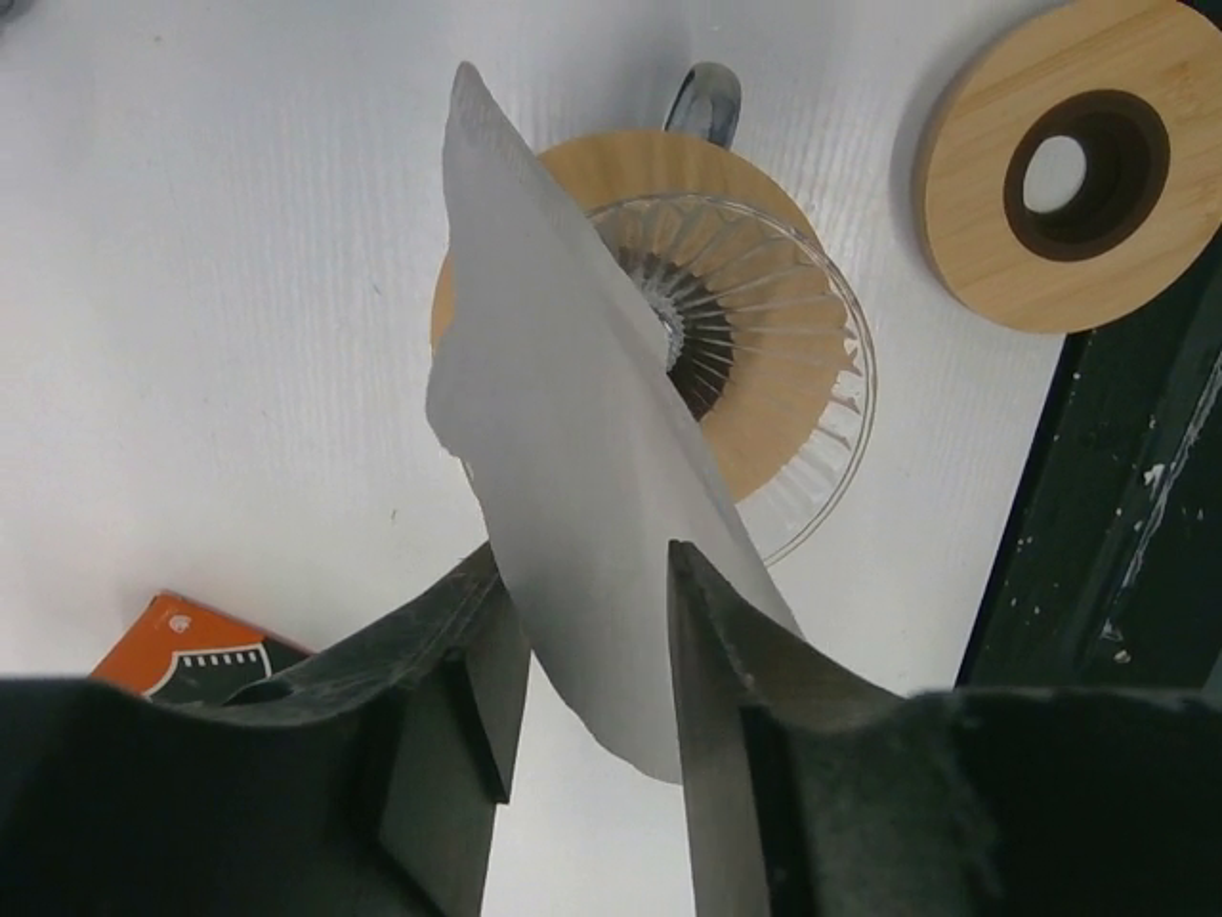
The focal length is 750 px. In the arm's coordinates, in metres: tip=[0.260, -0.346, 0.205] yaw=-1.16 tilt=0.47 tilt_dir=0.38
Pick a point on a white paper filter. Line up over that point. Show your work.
White paper filter: pixel (554, 400)
Where the gripper would land: (608, 322)
Gap right in the picture ≈ -0.005 m
Gap up in the picture ≈ 0.038 m, after correcting for the viewing angle (in raw pixels, the point is below the landing spot)
Picture right, in the arm's axes = (cos(yaw), sin(yaw)) = (cos(-1.16), sin(-1.16)) = (0.399, -0.917)
Picture up, in the arm's axes = (-sin(yaw), cos(yaw)) = (0.917, 0.399)
Move = gap right × picture right + gap up × picture up = -0.005 × (0.399, -0.917) + 0.038 × (0.917, 0.399) = (0.033, 0.020) m
Goal = tip + move = (0.260, -0.346) + (0.033, 0.020) = (0.293, -0.326) m
Distance to move = √(0.033² + 0.020²) = 0.039 m
Lined up before the move (within 0.02 m)? 0.039 ≥ 0.02, so no
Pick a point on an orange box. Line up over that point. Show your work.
Orange box: pixel (184, 654)
Where the gripper would land: (608, 322)
Gap right in the picture ≈ -0.201 m
Gap up in the picture ≈ -0.148 m
Picture right, in the arm's axes = (cos(yaw), sin(yaw)) = (cos(-1.16), sin(-1.16)) = (0.399, -0.917)
Picture up, in the arm's axes = (-sin(yaw), cos(yaw)) = (0.917, 0.399)
Move = gap right × picture right + gap up × picture up = -0.201 × (0.399, -0.917) + (-0.148) × (0.917, 0.399) = (-0.216, 0.125) m
Goal = tip + move = (0.260, -0.346) + (-0.216, 0.125) = (0.044, -0.221) m
Distance to move = √((-0.216)² + 0.125²) = 0.250 m
Lined up before the move (within 0.02 m)? 0.250 ≥ 0.02, so no
